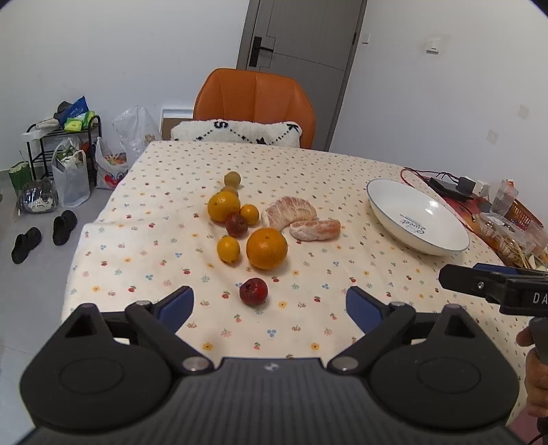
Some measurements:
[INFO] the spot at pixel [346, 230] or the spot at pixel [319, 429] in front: The spot at pixel [319, 429]
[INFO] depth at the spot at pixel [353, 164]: 24 inches
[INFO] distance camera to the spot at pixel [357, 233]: 14 inches
